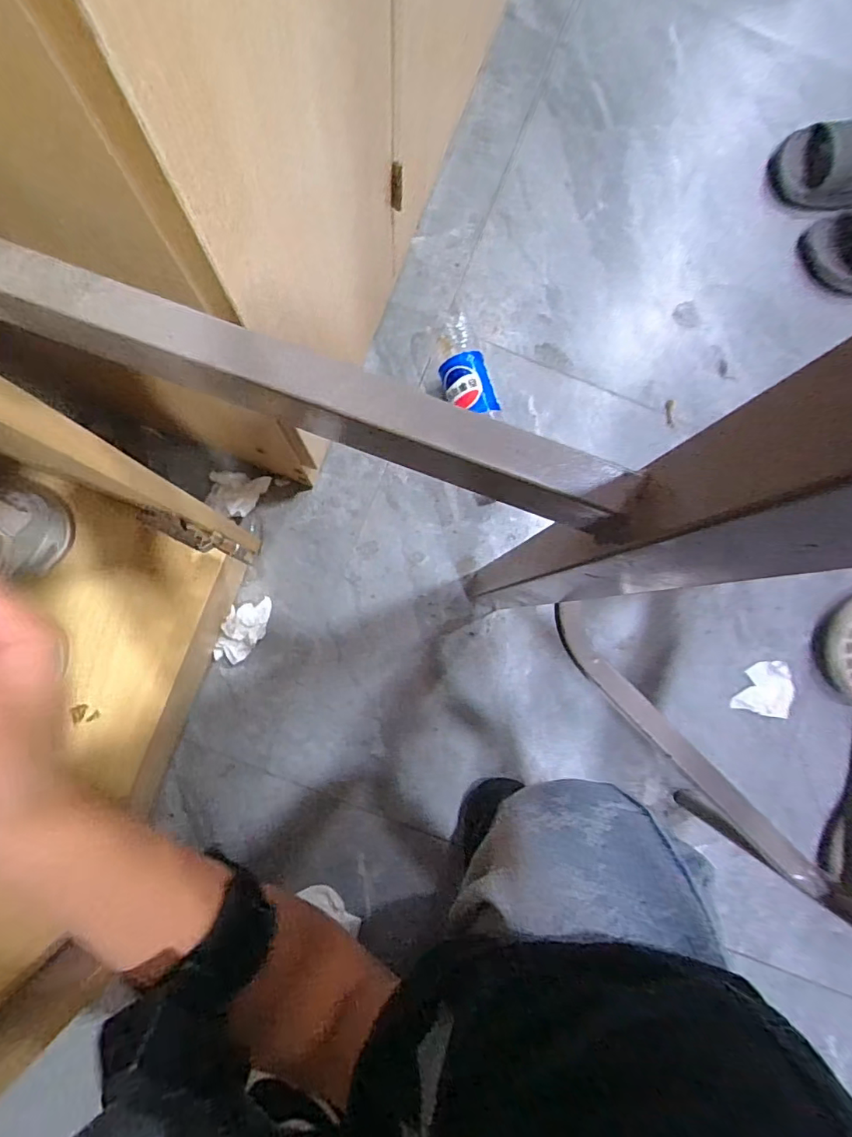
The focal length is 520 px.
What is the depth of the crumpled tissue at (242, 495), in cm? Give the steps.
Edge pixels: (208, 494), (265, 494)
Physical size ~ 6.9 cm
Apparent size = 265 - 208 = 57 px
Distance = focal length * physical size / apparent size = 520 * 6.9 / 57 = 62.9 cm
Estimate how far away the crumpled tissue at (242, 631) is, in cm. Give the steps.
Edge pixels: (253, 602), (231, 666)
Physical size ~ 8.0 cm
Apparent size = sqrt((253 - 231)**2 + (666 - 602)**2) = 68 px
Distance = focal length * physical size / apparent size = 520 * 8.0 / 68 = 61.2 cm
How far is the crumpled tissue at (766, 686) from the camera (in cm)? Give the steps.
Edge pixels: (731, 699), (794, 699)
Physical size ~ 8.0 cm
Apparent size = 794 - 731 = 63 px
Distance = focal length * physical size / apparent size = 520 * 8.0 / 63 = 66.0 cm
